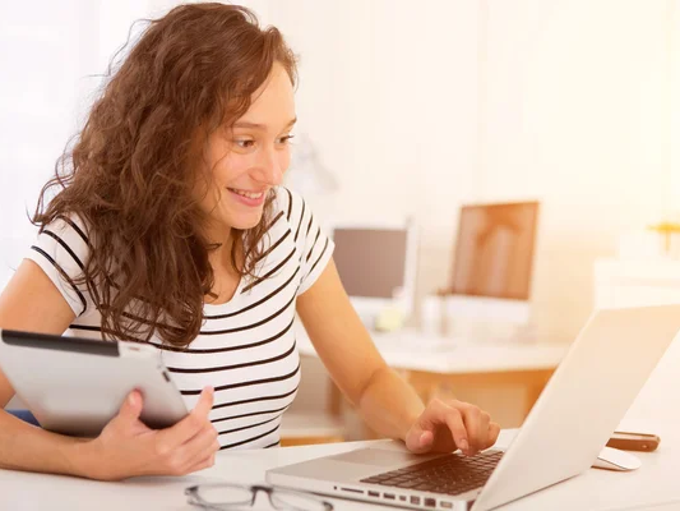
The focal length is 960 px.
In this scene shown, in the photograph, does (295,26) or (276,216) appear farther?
(295,26)

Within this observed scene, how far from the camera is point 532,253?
335 centimetres

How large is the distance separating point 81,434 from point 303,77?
3.41m

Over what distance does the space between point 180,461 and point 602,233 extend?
105 inches

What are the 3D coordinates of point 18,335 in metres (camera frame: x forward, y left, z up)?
(0.96, 0.32, -0.08)

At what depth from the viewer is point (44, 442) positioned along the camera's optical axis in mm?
1124

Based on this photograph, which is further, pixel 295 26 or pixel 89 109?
pixel 295 26

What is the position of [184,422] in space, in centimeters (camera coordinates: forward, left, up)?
(103, 17, -18)

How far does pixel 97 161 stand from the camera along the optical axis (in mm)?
1546

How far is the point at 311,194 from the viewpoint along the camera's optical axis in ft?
14.2

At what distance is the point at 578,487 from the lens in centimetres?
115

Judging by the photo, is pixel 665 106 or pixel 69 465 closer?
pixel 69 465

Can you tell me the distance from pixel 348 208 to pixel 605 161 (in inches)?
50.5

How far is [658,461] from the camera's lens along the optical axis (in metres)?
1.33

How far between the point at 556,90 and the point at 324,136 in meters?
1.16

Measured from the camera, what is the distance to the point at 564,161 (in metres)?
3.59

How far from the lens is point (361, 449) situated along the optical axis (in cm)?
129

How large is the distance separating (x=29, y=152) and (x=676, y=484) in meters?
3.06

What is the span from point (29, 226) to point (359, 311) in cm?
132

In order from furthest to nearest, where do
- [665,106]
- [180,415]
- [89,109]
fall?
[665,106] → [89,109] → [180,415]

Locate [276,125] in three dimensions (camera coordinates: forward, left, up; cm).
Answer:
(151, 10, 20)

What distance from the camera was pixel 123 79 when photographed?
1554mm

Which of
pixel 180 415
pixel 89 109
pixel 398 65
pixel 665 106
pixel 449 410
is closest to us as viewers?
pixel 180 415
